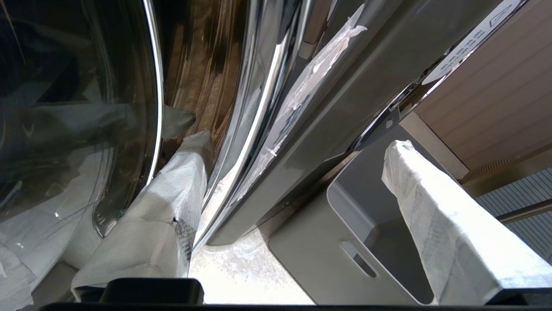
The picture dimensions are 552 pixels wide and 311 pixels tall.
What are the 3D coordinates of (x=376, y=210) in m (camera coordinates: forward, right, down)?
(0.845, 0.307, 0.156)

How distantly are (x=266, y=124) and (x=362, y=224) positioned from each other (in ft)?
2.808

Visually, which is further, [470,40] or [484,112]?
[484,112]

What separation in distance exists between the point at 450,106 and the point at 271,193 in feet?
3.862

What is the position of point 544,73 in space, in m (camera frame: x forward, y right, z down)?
(0.993, 0.965, -0.302)

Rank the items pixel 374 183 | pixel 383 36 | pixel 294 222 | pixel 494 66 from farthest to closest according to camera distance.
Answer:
pixel 494 66 → pixel 374 183 → pixel 294 222 → pixel 383 36

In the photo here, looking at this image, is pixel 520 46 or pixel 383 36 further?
pixel 520 46

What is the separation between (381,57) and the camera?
0.720ft

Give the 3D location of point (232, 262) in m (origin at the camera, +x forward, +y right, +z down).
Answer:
(0.664, -0.099, 0.246)

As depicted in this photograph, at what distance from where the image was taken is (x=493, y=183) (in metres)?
0.764

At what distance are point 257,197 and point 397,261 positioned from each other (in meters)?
0.433

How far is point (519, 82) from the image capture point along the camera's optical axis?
41.19 inches

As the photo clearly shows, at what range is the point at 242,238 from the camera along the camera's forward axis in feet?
2.292

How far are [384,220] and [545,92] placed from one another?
31.32 inches

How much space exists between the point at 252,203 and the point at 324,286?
0.293 m

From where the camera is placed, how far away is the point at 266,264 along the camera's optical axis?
2.292 feet

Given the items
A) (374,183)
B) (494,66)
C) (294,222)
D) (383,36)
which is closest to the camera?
(383,36)

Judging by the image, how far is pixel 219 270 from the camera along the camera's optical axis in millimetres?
641

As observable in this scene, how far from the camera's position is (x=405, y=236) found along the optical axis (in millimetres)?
719

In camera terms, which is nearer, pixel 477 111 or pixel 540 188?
pixel 540 188

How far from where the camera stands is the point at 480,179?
0.800 meters

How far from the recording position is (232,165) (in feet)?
0.333

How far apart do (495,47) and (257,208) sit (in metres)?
1.170
